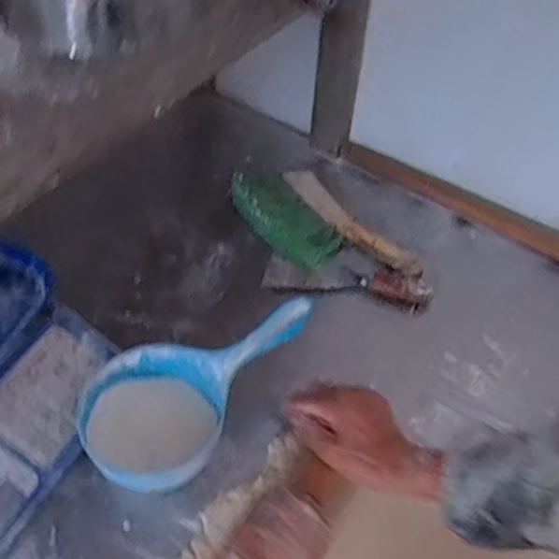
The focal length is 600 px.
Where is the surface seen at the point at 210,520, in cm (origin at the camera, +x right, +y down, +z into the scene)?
(-6.3, 22.1, 54.6)

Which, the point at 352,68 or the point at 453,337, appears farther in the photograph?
the point at 352,68

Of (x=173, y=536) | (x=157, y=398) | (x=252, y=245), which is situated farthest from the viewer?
(x=252, y=245)

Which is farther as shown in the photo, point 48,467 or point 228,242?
point 228,242

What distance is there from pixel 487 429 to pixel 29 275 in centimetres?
45.8

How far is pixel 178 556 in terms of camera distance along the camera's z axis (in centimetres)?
52.8

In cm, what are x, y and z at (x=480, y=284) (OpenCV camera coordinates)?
(24.5, 0.6, 72.6)

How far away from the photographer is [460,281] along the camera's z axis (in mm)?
729

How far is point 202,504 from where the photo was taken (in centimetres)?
56.2

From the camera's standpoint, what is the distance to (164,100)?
1.640ft

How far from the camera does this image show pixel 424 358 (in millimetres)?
683

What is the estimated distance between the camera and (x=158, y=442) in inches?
22.69

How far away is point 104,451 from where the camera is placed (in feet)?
1.845

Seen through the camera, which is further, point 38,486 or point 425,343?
point 425,343

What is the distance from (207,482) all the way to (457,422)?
27.1 cm

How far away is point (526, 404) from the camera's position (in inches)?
25.92

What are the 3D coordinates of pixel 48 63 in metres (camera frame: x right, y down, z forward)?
(-0.163, -0.152, 0.418)

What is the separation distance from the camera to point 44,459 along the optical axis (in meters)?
0.554

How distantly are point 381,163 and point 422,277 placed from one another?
0.210 meters

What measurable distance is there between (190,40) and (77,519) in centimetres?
43.6

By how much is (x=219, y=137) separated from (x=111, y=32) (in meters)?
0.468

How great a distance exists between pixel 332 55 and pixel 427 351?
40.3 cm

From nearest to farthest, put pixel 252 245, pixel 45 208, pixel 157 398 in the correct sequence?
pixel 157 398, pixel 45 208, pixel 252 245
